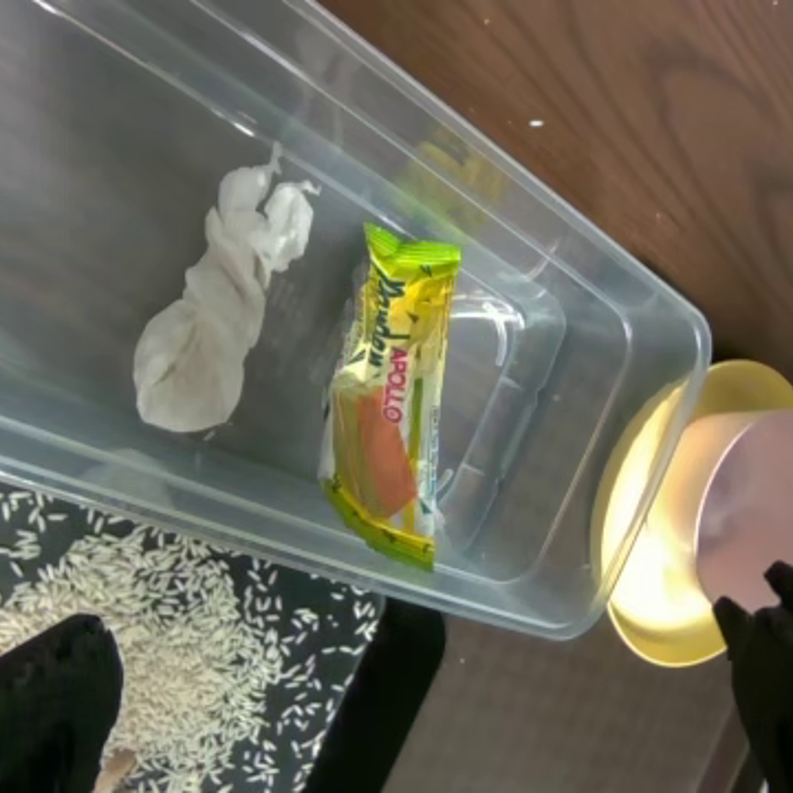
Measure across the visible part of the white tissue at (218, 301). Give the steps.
Physical size ≈ 10.1 cm
Endpoints: (164, 427), (277, 166)
Size in pixels = √((277 − 164)² + (427 − 166)²) = 284 px
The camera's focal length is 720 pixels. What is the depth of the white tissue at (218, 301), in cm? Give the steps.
Depth = focal length × physical size ÷ size in pixels = 720 × 10.1 ÷ 284 = 25.6 cm
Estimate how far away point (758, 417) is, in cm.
37.5
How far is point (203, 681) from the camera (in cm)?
29.8
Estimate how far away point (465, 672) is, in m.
0.370
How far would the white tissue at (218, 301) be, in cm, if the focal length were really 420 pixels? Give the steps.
Depth = focal length × physical size ÷ size in pixels = 420 × 10.1 ÷ 284 = 14.9 cm
